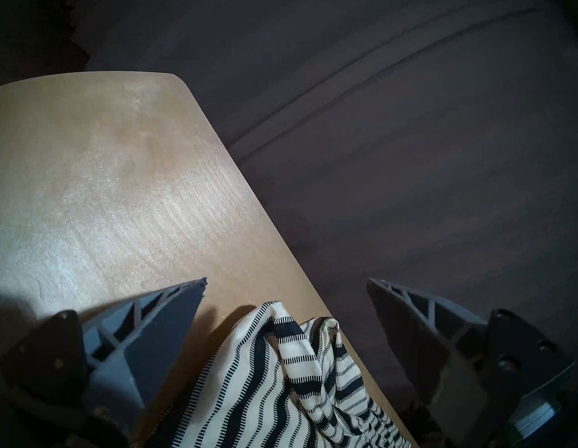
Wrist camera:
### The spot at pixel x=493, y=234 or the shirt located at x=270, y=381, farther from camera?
The spot at pixel x=493, y=234.

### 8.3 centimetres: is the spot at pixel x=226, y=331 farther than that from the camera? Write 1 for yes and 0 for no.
1

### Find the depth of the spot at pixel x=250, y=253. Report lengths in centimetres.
27.0 centimetres.

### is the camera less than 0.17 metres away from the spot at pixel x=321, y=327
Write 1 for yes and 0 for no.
0

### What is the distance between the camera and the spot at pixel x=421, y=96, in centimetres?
62.5 centimetres.

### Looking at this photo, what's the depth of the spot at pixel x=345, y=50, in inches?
24.6 inches.

